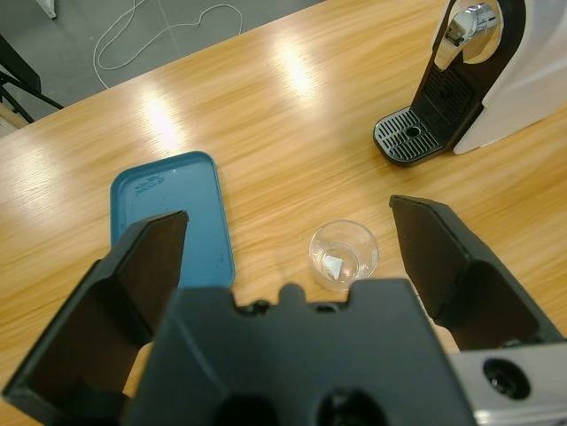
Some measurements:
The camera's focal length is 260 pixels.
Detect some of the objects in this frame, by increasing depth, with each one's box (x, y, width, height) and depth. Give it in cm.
- coffee machine: [374, 0, 193, 166], 25.2 cm
- clear glass cup: [309, 219, 70, 72], 35.7 cm
- blue tray: [111, 152, 124, 136], 41.4 cm
- black chair: [0, 36, 63, 86], 98.4 cm

